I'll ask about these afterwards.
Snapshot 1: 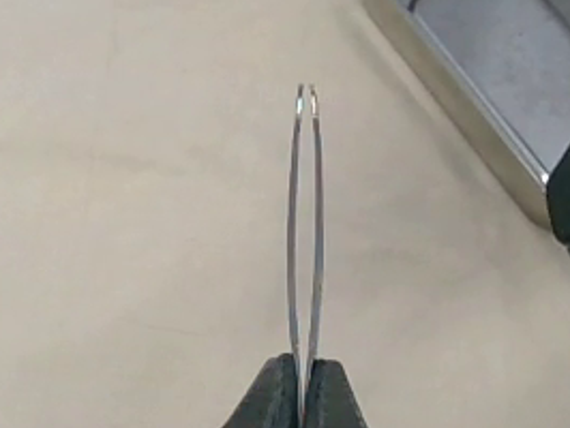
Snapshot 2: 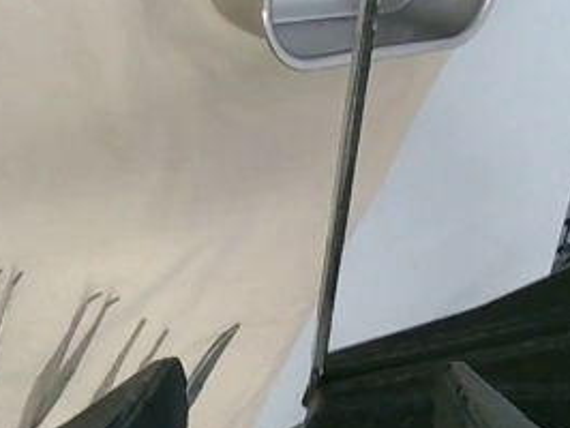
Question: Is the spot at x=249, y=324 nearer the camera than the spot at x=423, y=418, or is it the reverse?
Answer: The spot at x=423, y=418

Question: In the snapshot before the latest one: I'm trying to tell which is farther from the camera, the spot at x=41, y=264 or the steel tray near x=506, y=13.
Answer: The steel tray near x=506, y=13

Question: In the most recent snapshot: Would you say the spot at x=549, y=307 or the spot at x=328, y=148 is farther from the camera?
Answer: The spot at x=328, y=148

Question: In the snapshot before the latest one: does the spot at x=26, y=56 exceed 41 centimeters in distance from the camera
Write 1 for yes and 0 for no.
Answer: 1

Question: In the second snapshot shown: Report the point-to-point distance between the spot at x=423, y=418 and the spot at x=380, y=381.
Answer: 1.2 centimeters

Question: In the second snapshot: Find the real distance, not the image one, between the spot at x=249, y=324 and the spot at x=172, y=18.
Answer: 18.2 centimeters

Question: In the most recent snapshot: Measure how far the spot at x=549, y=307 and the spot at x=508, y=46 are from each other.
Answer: 40.2 centimeters

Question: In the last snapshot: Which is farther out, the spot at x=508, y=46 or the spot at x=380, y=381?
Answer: The spot at x=508, y=46

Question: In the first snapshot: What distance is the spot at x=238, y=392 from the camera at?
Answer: 45.1 centimeters

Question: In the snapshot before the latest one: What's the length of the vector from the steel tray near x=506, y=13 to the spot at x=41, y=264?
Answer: 34.8 centimeters

